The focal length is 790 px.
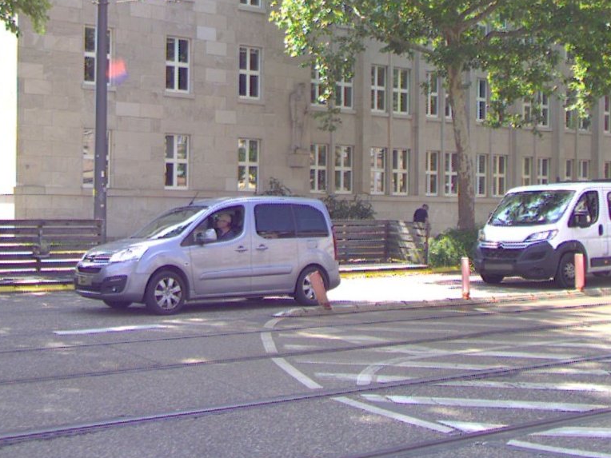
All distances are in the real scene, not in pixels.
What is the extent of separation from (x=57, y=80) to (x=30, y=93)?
1.08 m

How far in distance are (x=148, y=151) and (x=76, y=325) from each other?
64.1 feet

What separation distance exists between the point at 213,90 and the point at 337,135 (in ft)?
21.6

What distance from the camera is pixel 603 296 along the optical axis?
1450 cm

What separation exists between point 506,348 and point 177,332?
3.55m

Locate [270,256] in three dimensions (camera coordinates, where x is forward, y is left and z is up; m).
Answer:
(12.54, 0.57, -0.41)

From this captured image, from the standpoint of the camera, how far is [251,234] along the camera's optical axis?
1240 cm

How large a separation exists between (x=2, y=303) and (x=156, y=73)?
1798 cm

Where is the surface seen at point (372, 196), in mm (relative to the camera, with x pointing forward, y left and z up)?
(35113, -2764, 1387)

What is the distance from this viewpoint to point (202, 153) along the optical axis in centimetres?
2972

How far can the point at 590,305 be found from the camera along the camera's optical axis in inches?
521

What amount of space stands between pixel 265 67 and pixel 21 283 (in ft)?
60.2

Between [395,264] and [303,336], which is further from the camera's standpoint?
[395,264]

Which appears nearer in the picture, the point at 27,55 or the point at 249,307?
the point at 249,307

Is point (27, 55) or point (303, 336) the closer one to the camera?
point (303, 336)

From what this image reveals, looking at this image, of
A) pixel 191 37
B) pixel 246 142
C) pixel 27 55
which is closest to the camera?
pixel 27 55

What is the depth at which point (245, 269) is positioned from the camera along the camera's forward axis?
12197 millimetres

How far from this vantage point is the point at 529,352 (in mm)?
8614

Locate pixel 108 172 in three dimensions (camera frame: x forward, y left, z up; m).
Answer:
(27.31, 7.01, 1.93)

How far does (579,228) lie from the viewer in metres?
17.7

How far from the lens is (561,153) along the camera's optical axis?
4408 centimetres

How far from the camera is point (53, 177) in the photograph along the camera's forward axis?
2597cm

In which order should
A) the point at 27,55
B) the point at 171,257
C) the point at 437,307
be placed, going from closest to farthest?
the point at 171,257, the point at 437,307, the point at 27,55
